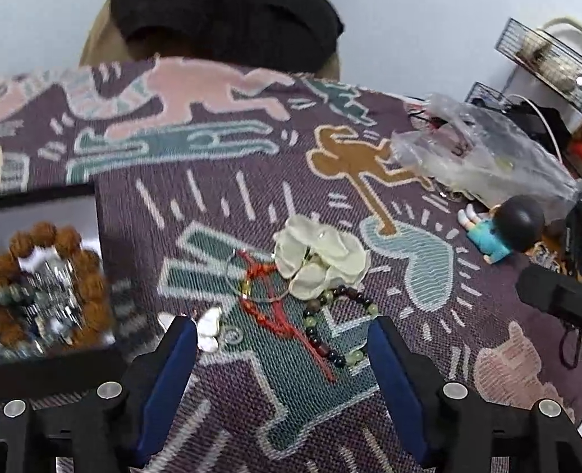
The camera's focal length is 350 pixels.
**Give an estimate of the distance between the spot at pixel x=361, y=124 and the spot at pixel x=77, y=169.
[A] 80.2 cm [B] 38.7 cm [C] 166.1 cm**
[B]

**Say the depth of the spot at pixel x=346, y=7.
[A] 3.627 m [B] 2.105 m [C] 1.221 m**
[C]

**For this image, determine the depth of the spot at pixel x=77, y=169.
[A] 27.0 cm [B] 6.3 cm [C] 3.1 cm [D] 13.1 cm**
[A]

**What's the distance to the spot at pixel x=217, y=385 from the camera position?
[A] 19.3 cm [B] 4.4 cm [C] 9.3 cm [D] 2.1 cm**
[A]

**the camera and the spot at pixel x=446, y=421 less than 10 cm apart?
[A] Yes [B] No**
[A]

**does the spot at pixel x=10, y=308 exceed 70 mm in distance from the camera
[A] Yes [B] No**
[A]

